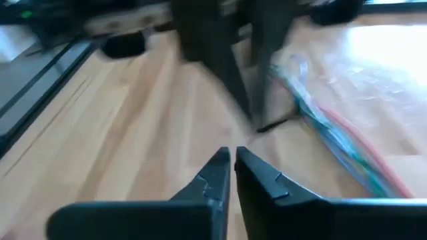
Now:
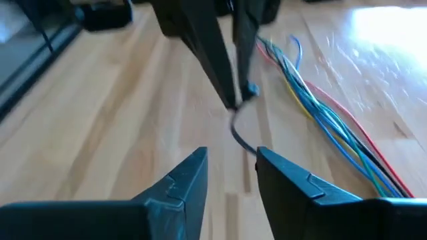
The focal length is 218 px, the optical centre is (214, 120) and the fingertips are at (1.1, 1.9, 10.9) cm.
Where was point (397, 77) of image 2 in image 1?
[398, 93]
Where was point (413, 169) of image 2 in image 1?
[424, 185]
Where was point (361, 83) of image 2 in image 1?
[364, 100]
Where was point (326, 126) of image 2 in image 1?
[331, 143]
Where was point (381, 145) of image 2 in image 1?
[389, 161]
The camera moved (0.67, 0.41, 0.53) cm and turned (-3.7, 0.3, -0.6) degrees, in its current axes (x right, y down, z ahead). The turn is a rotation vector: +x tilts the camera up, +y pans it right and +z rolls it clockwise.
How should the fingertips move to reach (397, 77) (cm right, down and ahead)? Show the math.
Same point in image 1: (398, 93)
Lens distortion: small
Corrected for the turn = (398, 93) rotated by (3.7, -0.3, 0.6) degrees = (398, 81)
Parallax in y = 81 - 77 = 4 px, too small to triangulate
Depth by eye ≈ 25.3 cm
Right of the camera ≈ 21.6 cm
Down from the camera ≈ -5.2 cm
From the fingertips = (right, down, depth) - fingertips = (21.6, -5.2, 25.3) - (1.1, 1.9, 10.9) = (20.5, -7.1, 14.4) cm
Between the fingers? no
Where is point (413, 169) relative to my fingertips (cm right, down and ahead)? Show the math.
Same point in image 1: (424, 185)
Lens distortion: small
Corrected for the turn = (424, 185) rotated by (3.7, -0.3, 0.6) degrees = (418, 172)
Parallax in x = 418 - 413 = 5 px, too small to triangulate
Depth by eye ≈ 17.6 cm
Right of the camera ≈ 16.3 cm
Down from the camera ≈ 3.9 cm
From the fingertips = (right, down, depth) - fingertips = (16.3, 3.9, 17.6) - (1.1, 1.9, 10.9) = (15.2, 2.0, 6.7) cm
Between the fingers? no
